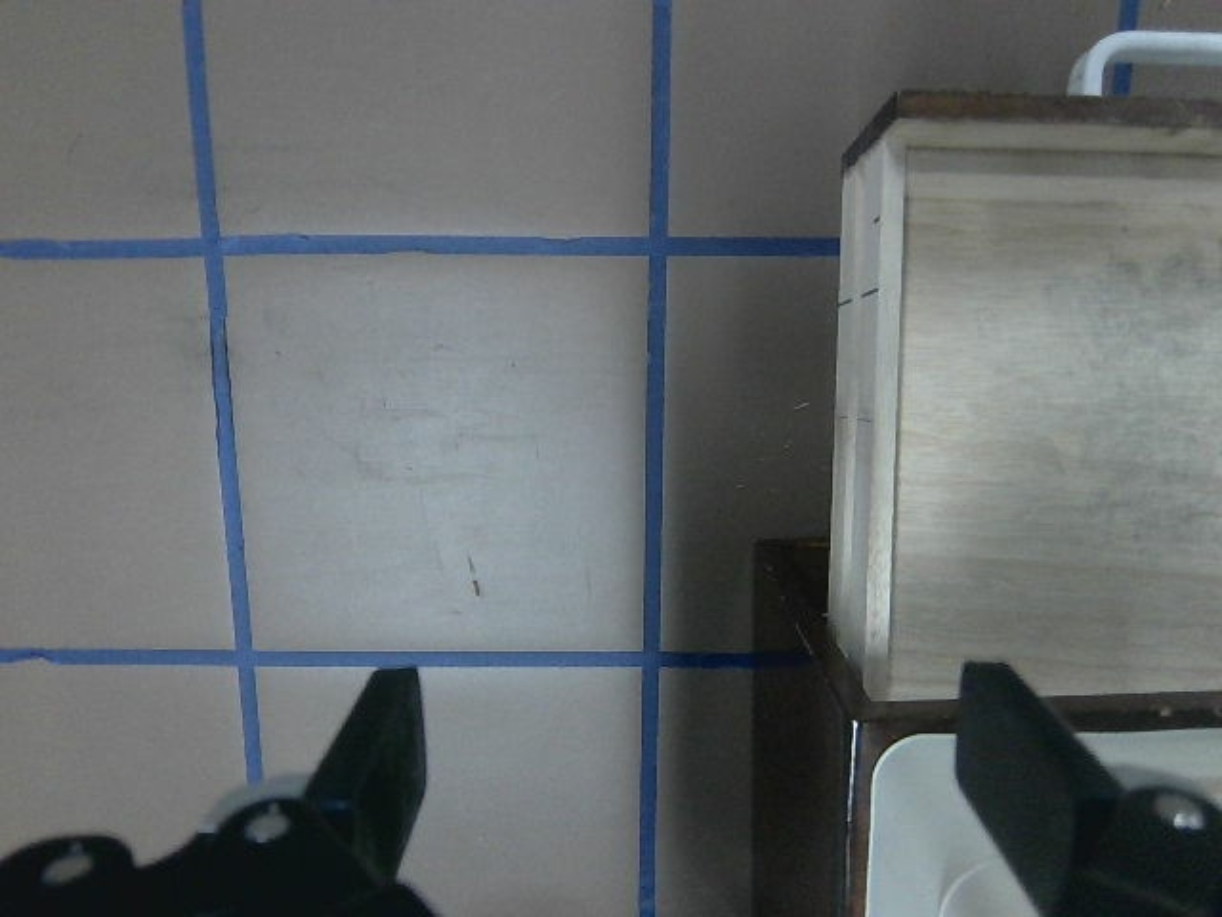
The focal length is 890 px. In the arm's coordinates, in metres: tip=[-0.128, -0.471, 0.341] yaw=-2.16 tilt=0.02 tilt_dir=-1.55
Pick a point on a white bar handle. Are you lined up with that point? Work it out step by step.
White bar handle: pixel (1194, 48)
Going straight down, the gripper lands at: (648, 407)
Gap right in the image ≈ 0.206 m
Gap up in the image ≈ 0.154 m
Image right, in the arm's axes = (cos(yaw), sin(yaw)) = (cos(-2.16), sin(-2.16)) = (-0.556, -0.831)
Image up, in the arm's axes = (-sin(yaw), cos(yaw)) = (0.831, -0.556)
Move = gap right × image right + gap up × image up = 0.206 × (-0.556, -0.831) + 0.154 × (0.831, -0.556) = (0.013, -0.257) m
New position = tip + move = (-0.128, -0.471) + (0.013, -0.257) = (-0.115, -0.728) m
Length of the move = √(0.013² + (-0.257)²) = 0.257 m
Lined up (within 0.02 m)? 0.257 ≥ 0.02, so no
